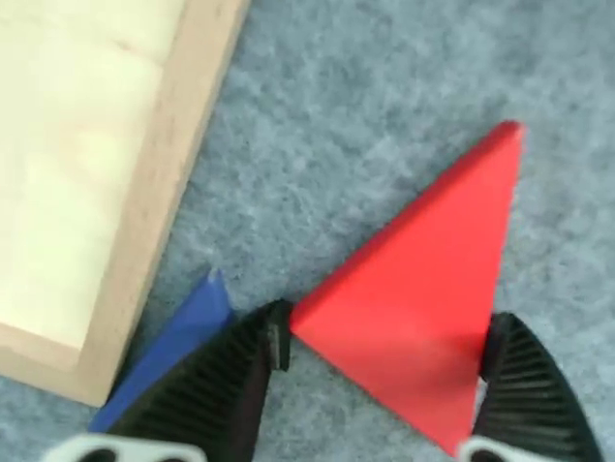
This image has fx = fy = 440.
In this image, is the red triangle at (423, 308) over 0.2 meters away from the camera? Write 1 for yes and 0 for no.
0
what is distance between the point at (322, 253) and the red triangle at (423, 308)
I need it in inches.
I get 1.1 inches.
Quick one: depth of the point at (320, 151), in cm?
9.9 centimeters or so.
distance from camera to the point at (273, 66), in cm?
Roughly 9.2 centimeters.
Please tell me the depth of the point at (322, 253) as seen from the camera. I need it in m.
The point at (322, 253) sits about 0.109 meters away.
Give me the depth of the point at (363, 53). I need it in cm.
Roughly 9.0 centimeters.
